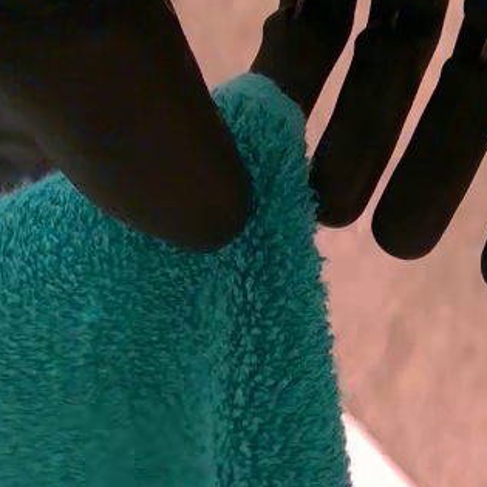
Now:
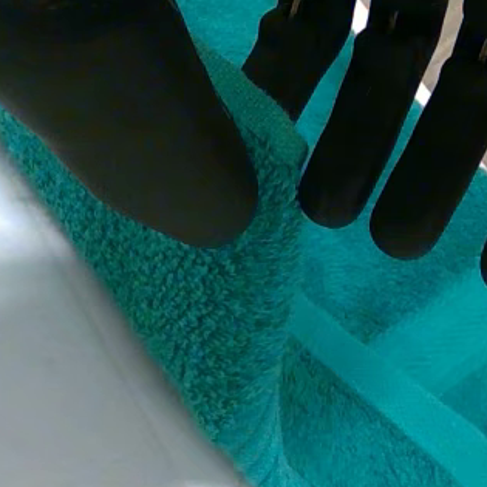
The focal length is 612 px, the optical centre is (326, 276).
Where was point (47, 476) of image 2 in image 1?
out of view
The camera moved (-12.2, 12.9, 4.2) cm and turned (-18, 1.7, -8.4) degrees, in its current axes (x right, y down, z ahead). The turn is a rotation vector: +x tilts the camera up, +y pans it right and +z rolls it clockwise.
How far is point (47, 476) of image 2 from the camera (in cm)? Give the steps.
Same point in image 1: out of view, so can't triangulate
Estimated depth ≈ 15.2 cm
